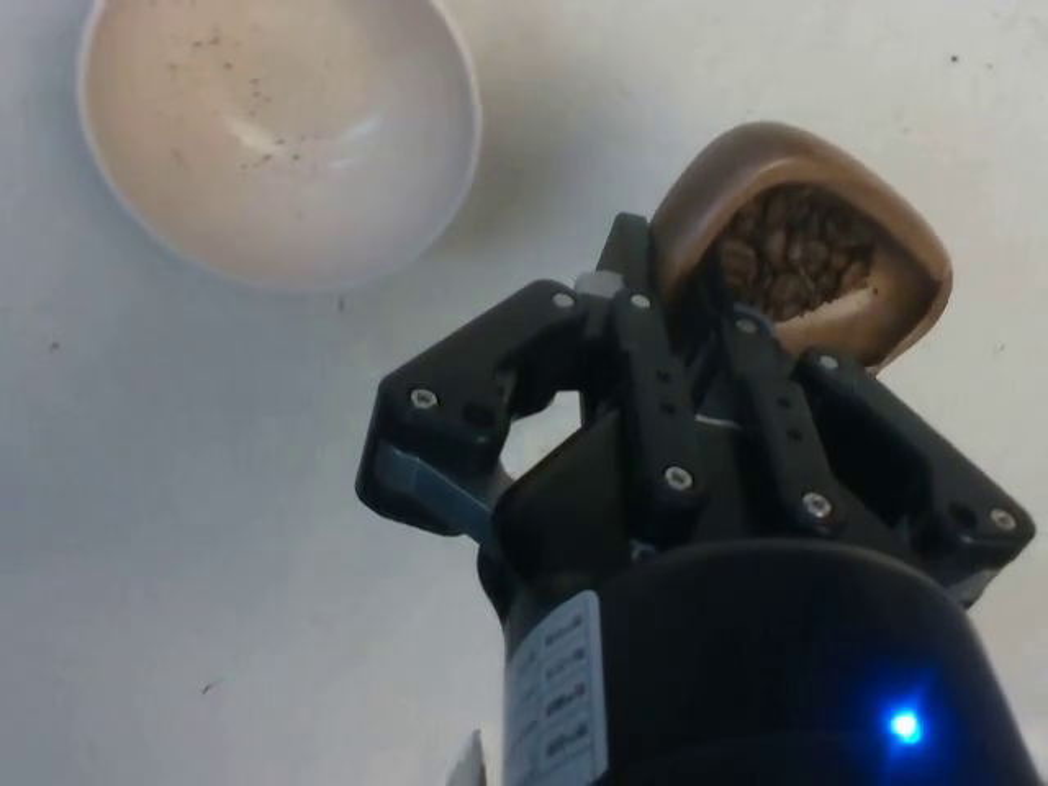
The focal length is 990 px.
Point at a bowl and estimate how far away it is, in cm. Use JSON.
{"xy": [292, 143], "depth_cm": 36.1}
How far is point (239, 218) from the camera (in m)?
0.352
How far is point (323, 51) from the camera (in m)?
0.345
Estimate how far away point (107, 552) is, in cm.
47.1
